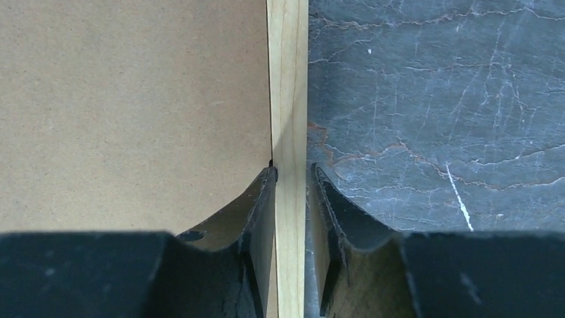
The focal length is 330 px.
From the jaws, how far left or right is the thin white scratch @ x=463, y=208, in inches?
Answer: It comes to 3.9in to the right.
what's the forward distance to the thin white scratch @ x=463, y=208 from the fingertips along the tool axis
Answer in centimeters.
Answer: That'd be 0.6cm.
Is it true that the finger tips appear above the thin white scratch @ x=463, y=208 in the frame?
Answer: Yes.
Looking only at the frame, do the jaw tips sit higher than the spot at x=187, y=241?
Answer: Yes.
